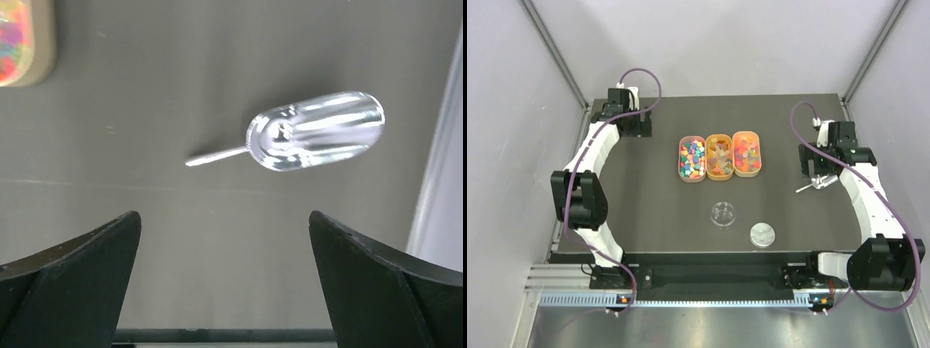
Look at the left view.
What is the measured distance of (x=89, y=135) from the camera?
278 mm

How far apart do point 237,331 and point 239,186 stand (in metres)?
0.192

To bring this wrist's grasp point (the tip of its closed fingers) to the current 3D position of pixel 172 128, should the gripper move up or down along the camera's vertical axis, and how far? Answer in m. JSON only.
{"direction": "up", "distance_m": 0.068}

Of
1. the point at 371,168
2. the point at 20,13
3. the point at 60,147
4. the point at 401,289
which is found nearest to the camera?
the point at 401,289

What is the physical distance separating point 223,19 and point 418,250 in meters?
0.352

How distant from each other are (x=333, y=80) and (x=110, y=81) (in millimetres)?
219

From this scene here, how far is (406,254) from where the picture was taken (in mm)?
92

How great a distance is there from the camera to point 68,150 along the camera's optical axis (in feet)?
0.918

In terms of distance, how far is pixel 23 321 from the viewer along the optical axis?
0.064 metres

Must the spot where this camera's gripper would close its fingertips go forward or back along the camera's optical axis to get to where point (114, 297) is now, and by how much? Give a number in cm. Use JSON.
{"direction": "back", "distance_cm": 3.3}

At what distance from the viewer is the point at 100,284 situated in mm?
102

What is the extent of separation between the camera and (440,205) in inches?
13.15

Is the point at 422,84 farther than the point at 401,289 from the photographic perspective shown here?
Yes

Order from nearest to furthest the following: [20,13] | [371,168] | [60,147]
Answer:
[20,13]
[60,147]
[371,168]

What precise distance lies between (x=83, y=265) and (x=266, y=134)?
0.208 m

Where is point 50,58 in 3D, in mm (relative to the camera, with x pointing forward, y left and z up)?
(248, 160, 104)

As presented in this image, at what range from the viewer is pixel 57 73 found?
0.260 metres

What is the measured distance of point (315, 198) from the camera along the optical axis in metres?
0.317

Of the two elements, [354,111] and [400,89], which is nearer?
[354,111]

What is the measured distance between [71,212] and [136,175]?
81mm

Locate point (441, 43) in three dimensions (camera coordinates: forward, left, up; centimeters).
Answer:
(28.4, -21.3, 13.5)

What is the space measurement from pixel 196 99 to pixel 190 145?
0.154 feet

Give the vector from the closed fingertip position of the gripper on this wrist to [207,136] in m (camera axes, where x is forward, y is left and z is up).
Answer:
(0.139, 0.020, 0.060)

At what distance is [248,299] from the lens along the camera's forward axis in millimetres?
345

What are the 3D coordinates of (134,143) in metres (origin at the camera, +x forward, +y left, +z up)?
(0.284, 0.098, 0.033)

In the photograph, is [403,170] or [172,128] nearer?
[172,128]

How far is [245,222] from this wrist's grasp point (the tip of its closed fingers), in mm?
172
